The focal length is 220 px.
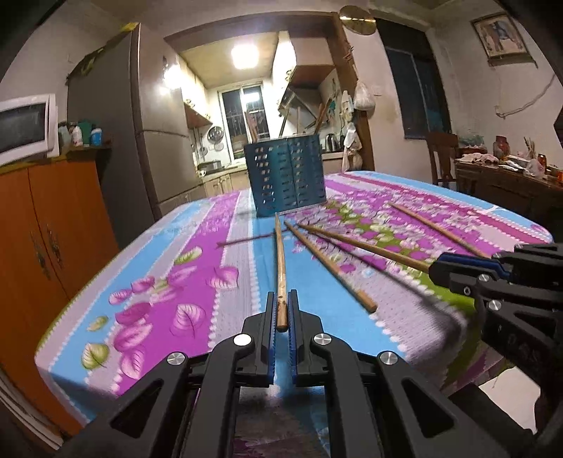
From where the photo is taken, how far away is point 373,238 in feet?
0.809

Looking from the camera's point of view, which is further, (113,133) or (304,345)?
(113,133)

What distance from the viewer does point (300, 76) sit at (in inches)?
68.23

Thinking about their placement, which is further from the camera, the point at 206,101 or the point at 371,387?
the point at 206,101

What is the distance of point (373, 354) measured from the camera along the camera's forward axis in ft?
0.350

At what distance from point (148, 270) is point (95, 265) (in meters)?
0.674

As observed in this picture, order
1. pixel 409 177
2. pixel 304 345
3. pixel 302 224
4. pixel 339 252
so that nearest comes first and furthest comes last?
pixel 304 345 → pixel 339 252 → pixel 302 224 → pixel 409 177

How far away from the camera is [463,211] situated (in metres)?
0.271

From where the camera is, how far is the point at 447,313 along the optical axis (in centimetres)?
11.4

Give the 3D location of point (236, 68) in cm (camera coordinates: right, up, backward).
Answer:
(-65.3, 252.3, -240.0)

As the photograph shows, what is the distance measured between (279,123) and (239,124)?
27.62 inches

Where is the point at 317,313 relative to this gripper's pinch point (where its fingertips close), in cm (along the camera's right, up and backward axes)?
(2.8, -1.9, -2.1)

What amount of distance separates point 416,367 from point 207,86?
4.014 m

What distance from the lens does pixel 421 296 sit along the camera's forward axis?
0.458 feet

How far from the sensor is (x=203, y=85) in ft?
8.646

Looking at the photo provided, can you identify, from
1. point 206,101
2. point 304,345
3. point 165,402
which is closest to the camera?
point 165,402

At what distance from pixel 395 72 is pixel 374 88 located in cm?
39.6

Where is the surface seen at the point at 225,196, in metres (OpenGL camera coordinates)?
(-0.198, 0.153, -0.743)

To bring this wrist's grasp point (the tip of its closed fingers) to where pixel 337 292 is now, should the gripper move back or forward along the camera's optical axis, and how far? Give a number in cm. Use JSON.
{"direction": "forward", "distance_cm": 3.9}

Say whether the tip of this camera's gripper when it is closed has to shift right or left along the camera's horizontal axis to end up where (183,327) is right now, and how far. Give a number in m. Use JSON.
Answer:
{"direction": "left", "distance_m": 0.081}

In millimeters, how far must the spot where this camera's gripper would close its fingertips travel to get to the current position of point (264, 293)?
59

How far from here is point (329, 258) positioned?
0.215 m

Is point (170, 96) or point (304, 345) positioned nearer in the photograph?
point (304, 345)

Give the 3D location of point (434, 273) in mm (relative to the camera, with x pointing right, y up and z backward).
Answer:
(106, -24, -122)

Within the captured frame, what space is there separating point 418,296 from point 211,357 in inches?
5.97

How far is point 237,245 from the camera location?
0.300m

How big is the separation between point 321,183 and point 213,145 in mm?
3484
